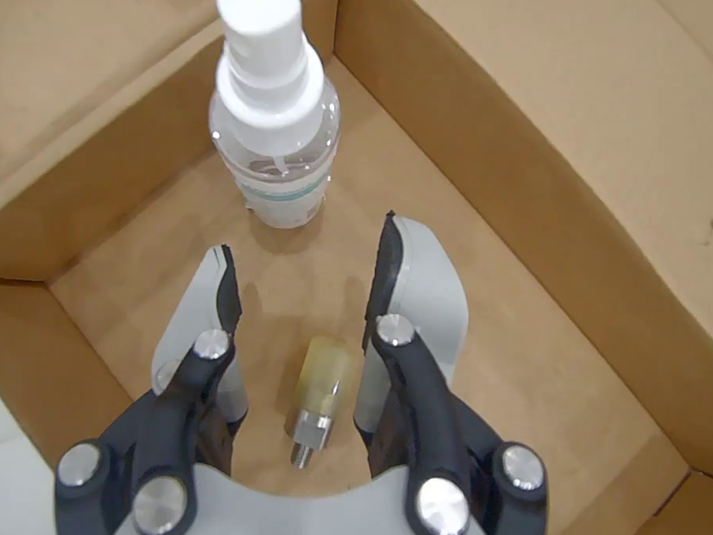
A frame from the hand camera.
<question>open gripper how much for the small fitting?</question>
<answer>21 mm</answer>
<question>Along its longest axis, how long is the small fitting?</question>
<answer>63 mm</answer>
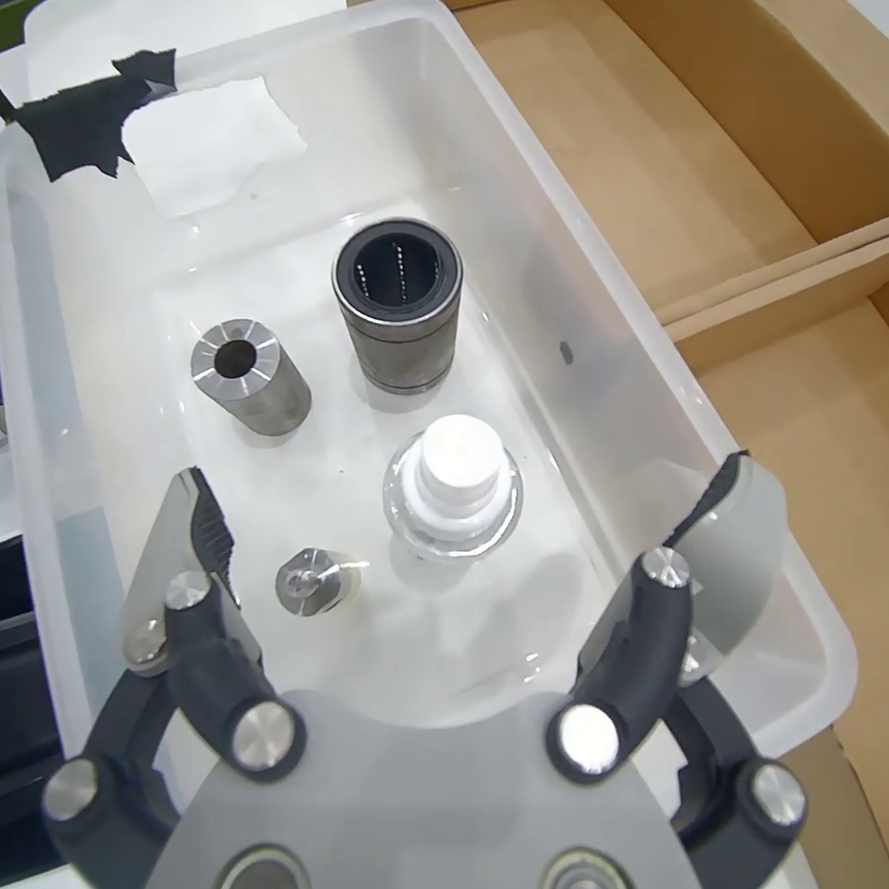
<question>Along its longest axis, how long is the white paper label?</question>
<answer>70 mm</answer>
